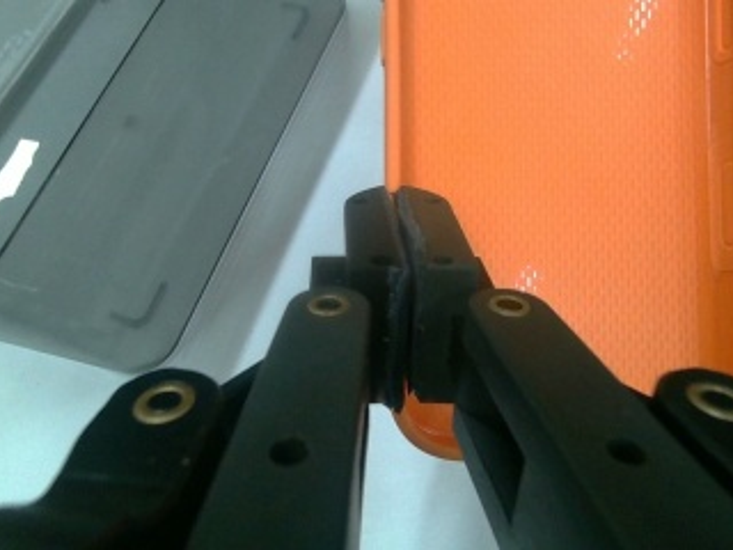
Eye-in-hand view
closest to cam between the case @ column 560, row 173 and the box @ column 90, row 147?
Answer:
case
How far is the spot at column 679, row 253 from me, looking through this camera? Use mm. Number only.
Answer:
101
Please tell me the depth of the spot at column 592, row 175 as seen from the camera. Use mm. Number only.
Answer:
103
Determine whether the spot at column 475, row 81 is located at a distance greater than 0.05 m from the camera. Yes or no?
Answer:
yes
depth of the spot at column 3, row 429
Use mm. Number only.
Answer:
203
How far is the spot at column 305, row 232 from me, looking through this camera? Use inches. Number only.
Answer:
8.6
